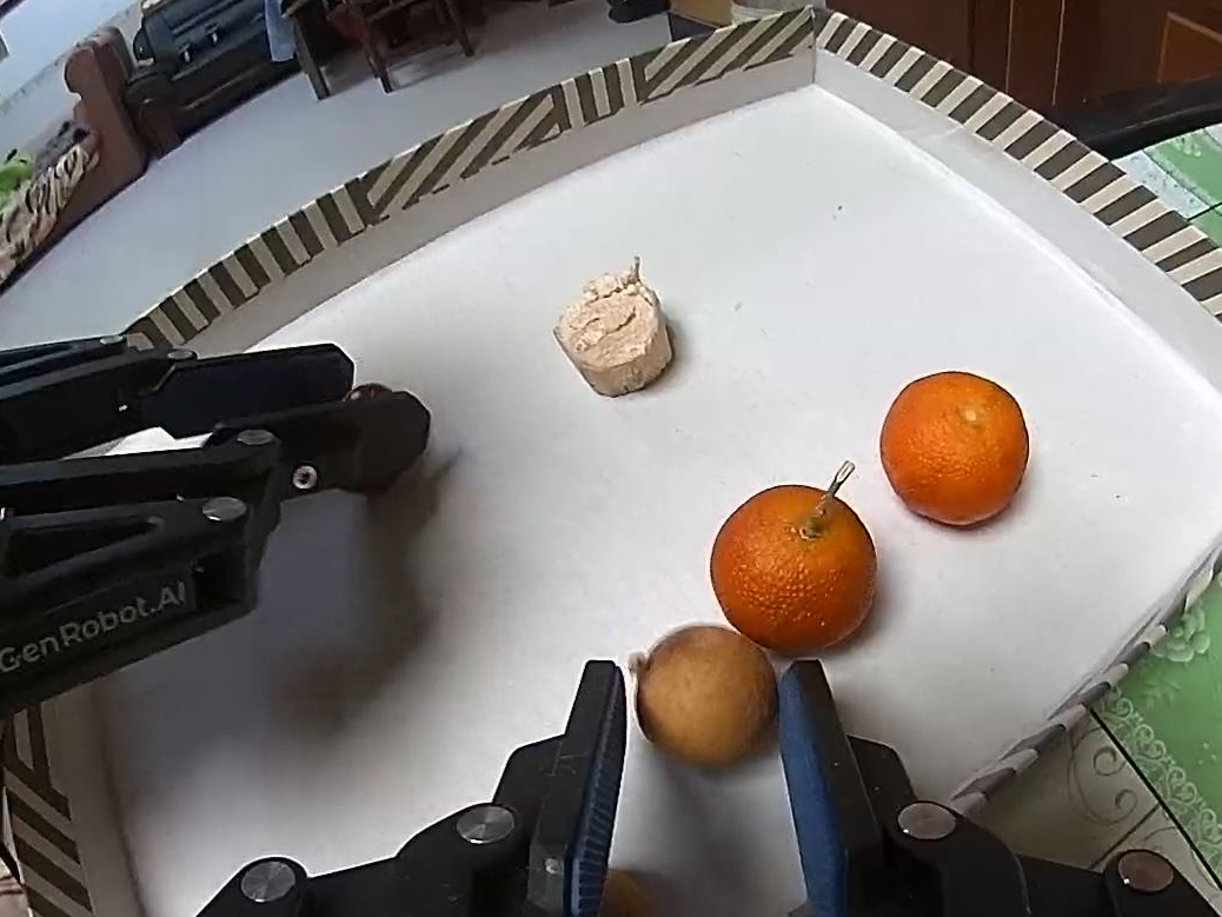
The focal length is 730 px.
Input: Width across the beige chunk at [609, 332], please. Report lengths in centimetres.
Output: 2.5 cm
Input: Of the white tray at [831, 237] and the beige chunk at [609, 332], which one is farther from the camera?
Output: the white tray
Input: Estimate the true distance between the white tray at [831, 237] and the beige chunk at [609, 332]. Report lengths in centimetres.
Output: 8.0 cm
